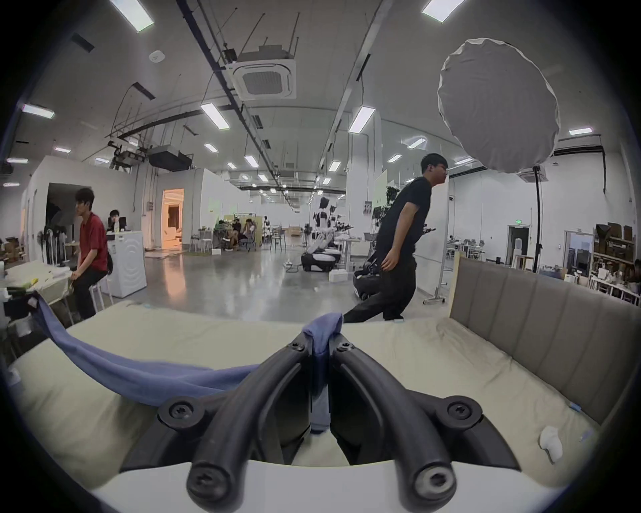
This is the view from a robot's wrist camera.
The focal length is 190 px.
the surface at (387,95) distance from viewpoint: 4.24 m
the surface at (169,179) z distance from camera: 5.58 m
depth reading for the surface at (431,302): 2.33 m
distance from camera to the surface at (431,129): 5.60 m
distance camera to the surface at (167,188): 5.64 m
